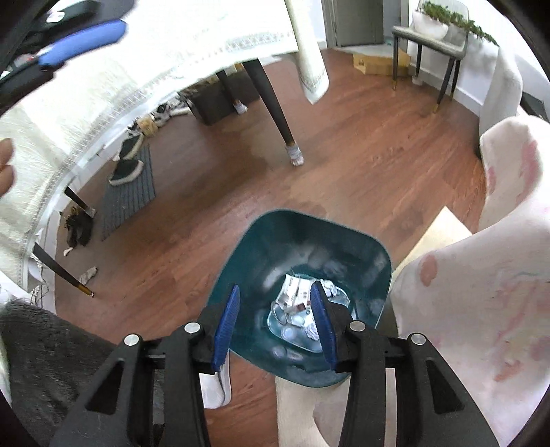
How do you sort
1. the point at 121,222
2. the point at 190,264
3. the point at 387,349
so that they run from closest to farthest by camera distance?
the point at 387,349 < the point at 190,264 < the point at 121,222

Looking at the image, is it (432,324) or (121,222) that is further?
(121,222)

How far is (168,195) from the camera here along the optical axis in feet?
2.653

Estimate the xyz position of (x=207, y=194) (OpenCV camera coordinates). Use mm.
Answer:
(-249, -140, 758)

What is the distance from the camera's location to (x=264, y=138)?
0.845 metres

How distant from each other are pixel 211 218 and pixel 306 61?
0.562 m

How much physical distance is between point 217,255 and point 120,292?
46.5 centimetres

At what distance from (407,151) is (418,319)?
78.3cm

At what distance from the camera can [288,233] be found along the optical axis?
0.379m

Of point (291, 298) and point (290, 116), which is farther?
point (290, 116)

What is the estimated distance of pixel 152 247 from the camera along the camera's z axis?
2.313 ft

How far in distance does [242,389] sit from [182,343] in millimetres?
530

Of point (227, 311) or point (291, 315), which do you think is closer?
point (227, 311)

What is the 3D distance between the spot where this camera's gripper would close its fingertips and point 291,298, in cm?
40.9

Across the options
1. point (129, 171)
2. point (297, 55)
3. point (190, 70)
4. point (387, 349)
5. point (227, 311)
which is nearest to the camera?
point (387, 349)

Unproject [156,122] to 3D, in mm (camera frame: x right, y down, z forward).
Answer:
(-789, -735, 1123)

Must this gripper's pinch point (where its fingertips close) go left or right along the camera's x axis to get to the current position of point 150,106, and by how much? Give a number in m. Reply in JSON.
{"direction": "left", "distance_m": 0.226}

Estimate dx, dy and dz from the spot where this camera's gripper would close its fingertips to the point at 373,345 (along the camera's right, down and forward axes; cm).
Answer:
(3.5, 0.5, -6.6)

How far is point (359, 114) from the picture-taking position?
0.829 m

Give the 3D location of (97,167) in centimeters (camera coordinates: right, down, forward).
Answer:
(-137.5, -50.2, 115.4)

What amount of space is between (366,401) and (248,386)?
0.543m

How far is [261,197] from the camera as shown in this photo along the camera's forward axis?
701mm

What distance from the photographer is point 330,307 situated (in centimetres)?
9.3

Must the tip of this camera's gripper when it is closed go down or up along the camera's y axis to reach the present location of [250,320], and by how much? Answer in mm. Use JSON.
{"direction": "down", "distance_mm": 170}

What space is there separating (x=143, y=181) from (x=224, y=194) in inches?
20.55

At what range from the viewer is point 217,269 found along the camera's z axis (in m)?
0.615

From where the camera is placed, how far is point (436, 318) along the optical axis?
0.390ft
